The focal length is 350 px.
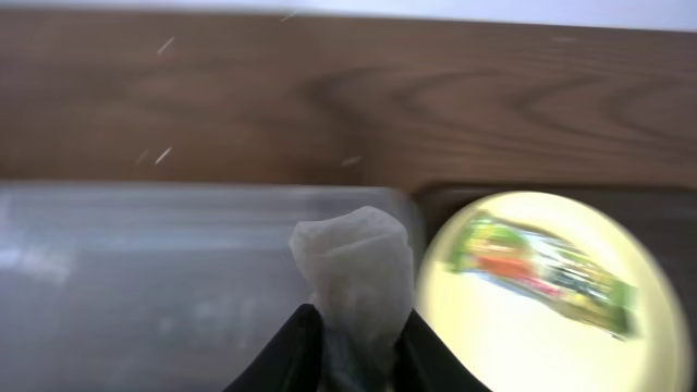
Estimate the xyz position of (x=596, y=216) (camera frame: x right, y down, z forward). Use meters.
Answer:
(0.192, 0.015, 0.275)

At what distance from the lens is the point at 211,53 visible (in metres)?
0.344

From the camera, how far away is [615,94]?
348mm

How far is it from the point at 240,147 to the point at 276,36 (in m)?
0.128

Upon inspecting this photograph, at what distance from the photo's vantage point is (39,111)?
12.34 inches

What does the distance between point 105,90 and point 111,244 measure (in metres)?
0.151

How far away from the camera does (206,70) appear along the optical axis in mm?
337

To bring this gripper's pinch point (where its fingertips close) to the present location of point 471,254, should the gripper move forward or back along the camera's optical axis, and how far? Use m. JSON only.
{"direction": "forward", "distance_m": 0.172}

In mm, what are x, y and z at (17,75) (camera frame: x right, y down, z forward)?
(-310, -113, 325)

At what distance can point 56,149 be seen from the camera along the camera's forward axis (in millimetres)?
301

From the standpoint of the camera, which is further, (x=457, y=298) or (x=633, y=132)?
(x=633, y=132)

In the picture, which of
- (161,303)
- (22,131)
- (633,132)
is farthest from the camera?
(633,132)

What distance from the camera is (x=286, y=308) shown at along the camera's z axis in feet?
0.850

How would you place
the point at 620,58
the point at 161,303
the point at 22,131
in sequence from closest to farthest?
the point at 161,303, the point at 22,131, the point at 620,58

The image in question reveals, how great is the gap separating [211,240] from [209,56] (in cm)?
18.7

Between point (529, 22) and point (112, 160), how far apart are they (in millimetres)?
428

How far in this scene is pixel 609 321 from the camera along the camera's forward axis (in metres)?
0.264

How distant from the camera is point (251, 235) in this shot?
0.916 ft

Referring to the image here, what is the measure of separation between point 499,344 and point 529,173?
5.85 inches

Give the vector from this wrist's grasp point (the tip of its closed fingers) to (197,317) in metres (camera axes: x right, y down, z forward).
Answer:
(-0.110, 0.053, 0.159)

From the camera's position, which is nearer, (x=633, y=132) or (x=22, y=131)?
(x=22, y=131)

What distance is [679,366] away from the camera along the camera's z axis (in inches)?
9.52

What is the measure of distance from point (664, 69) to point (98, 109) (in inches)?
21.95

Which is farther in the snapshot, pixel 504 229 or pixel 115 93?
pixel 115 93

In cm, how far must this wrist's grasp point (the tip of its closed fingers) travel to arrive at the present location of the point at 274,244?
19.1

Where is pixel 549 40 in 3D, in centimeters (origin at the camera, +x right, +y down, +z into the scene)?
(20.8, -16.4, 36.7)

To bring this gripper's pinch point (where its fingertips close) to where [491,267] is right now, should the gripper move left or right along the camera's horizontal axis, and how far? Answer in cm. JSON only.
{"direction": "right", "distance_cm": 10.7}
